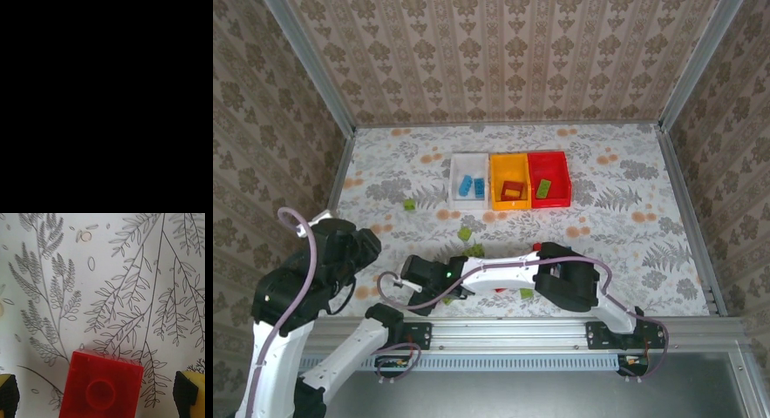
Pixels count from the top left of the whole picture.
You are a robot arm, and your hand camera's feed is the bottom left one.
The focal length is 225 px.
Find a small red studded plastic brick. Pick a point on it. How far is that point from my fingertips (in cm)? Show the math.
Where the fingertips would meet: at (95, 383), depth ≈ 9.3 cm
Small red studded plastic brick: at (100, 398), depth ≈ 9.8 cm
Ahead = object depth − fingertip depth = 9.8 − 9.3 = 0.5 cm
Right of the fingertips ≈ 0.2 cm
Down from the fingertips ≈ 0.8 cm
Distance = √(ahead² + right² + down²) = √(0.5² + 0.2² + 0.8²) = 1.0 cm
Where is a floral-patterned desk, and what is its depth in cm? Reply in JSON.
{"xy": [137, 275], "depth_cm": 12.4}
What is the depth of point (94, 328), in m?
0.12
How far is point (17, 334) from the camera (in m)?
0.12
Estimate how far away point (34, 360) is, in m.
0.12
